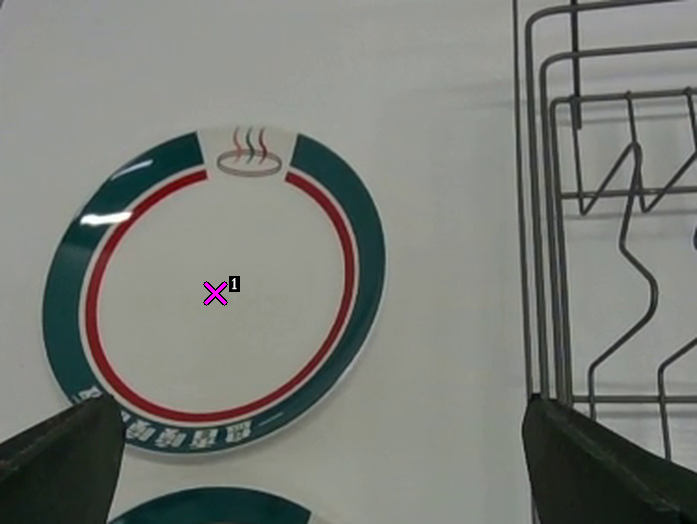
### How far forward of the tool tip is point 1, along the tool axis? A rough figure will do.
~20 cm.

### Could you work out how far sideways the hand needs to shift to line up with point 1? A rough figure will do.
Left: 7 cm.

